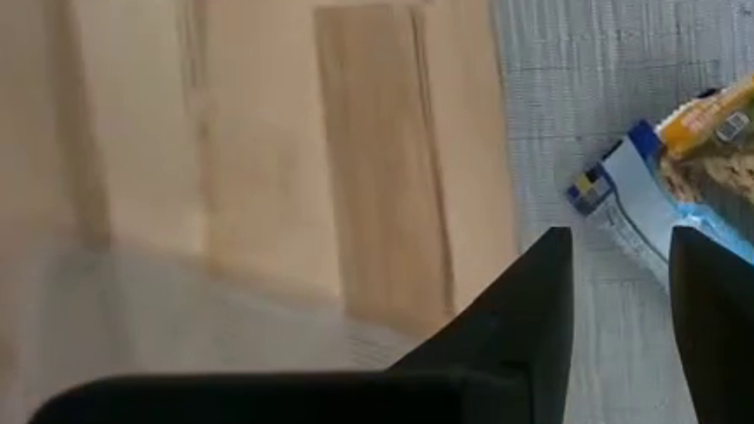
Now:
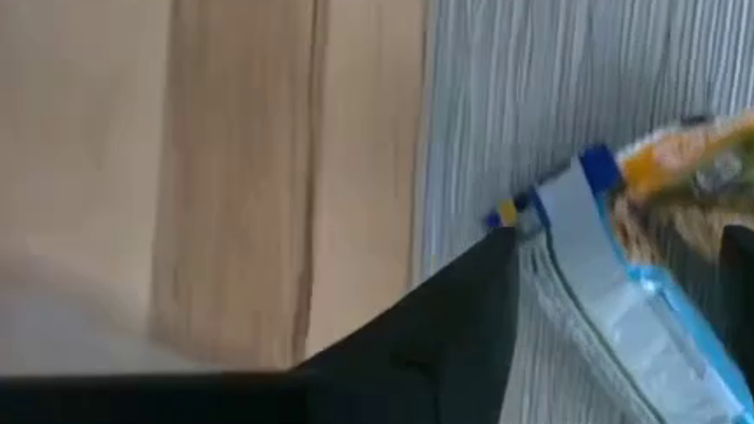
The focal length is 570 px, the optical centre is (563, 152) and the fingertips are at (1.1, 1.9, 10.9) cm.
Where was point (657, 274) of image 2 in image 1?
[700, 210]
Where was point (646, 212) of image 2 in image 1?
[685, 164]
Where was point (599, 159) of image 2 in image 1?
[643, 133]
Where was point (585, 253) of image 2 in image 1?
[644, 203]
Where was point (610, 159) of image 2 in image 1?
[650, 131]
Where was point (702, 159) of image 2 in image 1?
[719, 120]
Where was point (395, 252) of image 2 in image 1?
[505, 224]
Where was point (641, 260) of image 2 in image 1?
[686, 201]
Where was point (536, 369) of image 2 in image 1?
[625, 292]
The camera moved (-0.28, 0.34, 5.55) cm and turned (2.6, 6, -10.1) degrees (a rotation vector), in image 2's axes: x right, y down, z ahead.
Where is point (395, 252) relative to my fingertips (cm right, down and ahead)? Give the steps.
Match in image 1: (505, 224)
Lens distortion: small
Without the rotation = (505, 224) rotated by (-2.6, -6, 10.1) degrees = (429, 235)
Shift in x = 429 - 395 = 34 px
Pixels from centre = 429 - 563 = -134 px
Depth = (focal length * move right - pixels from centre * move ahead) / shift = (570 * (-0.28) - (-134) * 5.55) / 34 = (-159.6 - (-743.7)) / 34 = 584.1 / 34 = 17.2 cm
Right of the camera = (x - centre x) * depth / focal length = (395 - 563) * 17.2 / 570 = -5.1 cm
Down from the camera = (y - centre y) * depth / focal length = (252 - 152) * 17.2 / 570 = 3.0 cm
From the fingertips = (right, down, depth) - fingertips = (-5.1, 3.0, 17.2) - (1.1, 1.9, 10.9) = (-6.2, 1.1, 6.3) cm
Between the fingers? no
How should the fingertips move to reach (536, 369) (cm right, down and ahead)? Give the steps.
Match in image 1: (625, 292)
Lens distortion: small
Without the rotation = (625, 292) rotated by (-2.6, -6, 10.1) degrees = (538, 323)
Shift in y = 323 - 369 = -46 px
Pixels from centre = 323 - 152 = 171 px
Depth = (focal length * move down - pixels from centre * move ahead) / shift = (570 * 0.34 - 171 * 5.55) / (-46) = (193.8 - 949.05) / (-46) = -755.25 / (-46) = 16.4 cm
Right of the camera = (x - centre x) * depth / focal length = (536 - 563) * 16.4 / 570 = -0.8 cm
Down from the camera = (y - centre y) * depth / focal length = (369 - 152) * 16.4 / 570 = 6.2 cm
From the fingertips = (right, down, depth) - fingertips = (-0.8, 6.2, 16.4) - (1.1, 1.9, 10.9) = (-1.9, 4.3, 5.5) cm
Between the fingers? no
